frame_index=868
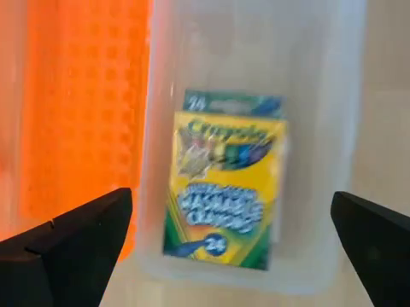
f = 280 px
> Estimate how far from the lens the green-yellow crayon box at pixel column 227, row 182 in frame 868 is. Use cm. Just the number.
17.5
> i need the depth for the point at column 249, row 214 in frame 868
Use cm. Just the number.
17.4
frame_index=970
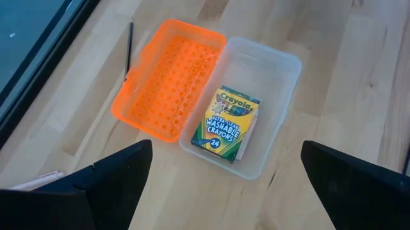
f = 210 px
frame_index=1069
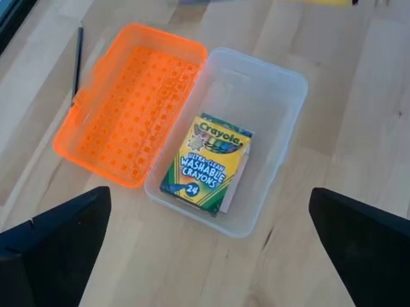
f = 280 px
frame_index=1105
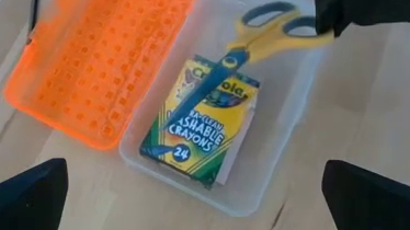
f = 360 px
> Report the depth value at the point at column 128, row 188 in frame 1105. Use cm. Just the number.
33.8
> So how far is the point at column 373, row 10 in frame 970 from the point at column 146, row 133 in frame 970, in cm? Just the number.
48.9
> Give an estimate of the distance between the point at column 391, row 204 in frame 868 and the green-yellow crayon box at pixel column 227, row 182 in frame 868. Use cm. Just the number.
12.7
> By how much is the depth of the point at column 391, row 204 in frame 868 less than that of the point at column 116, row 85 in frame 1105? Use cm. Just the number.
16.6
